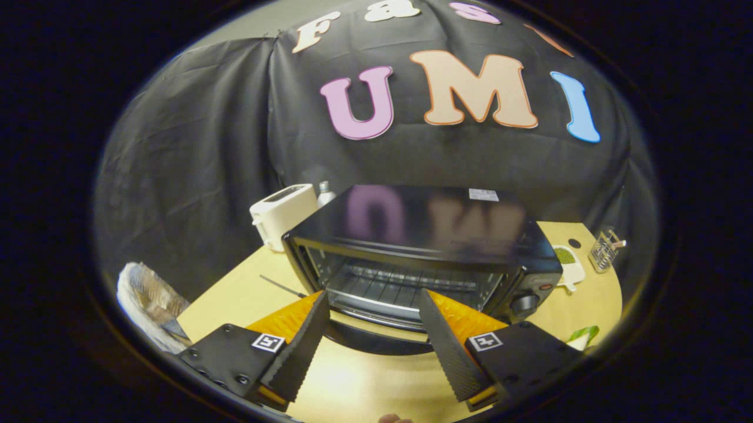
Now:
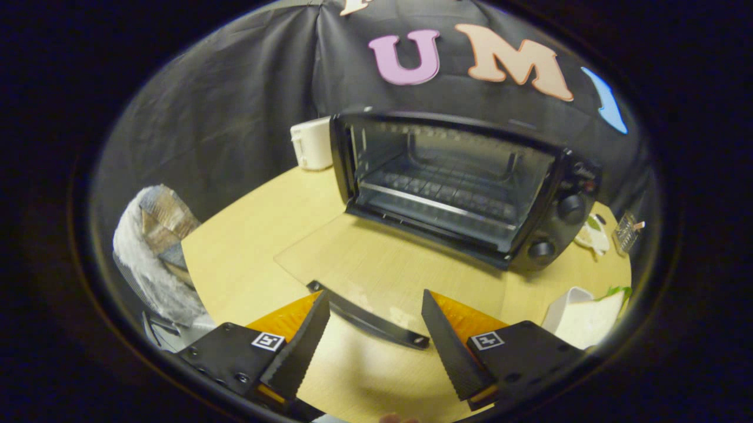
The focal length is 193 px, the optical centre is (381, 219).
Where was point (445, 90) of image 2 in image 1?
[400, 142]
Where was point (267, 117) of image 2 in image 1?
[227, 186]
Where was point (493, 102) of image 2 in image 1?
[452, 150]
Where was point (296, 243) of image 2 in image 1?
hidden
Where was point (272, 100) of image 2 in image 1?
[229, 166]
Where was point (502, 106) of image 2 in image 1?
[462, 152]
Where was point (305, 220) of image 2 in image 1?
hidden
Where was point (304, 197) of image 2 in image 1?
[277, 287]
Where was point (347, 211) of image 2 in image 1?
hidden
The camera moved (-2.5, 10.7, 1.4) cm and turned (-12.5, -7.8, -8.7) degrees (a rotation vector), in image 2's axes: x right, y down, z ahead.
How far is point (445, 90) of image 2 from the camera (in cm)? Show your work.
Same point in image 1: (400, 142)
Lens distortion: too large to triangulate
Depth by eye: about 47.3 cm
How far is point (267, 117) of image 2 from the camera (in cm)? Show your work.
Same point in image 1: (227, 186)
Lens distortion: too large to triangulate
Depth by eye: about 55.7 cm
